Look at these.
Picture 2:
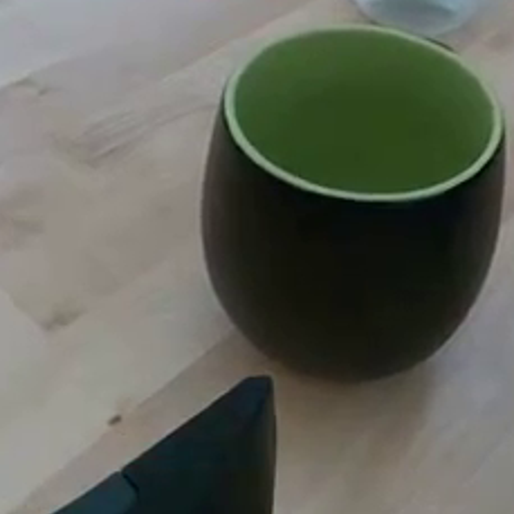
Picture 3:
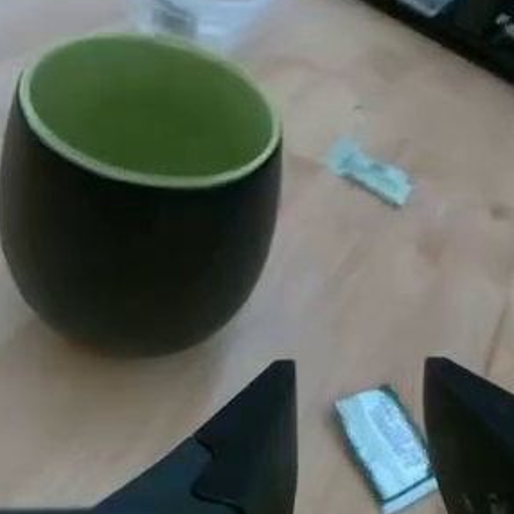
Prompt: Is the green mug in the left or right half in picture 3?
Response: left

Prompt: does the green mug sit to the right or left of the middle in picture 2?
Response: right

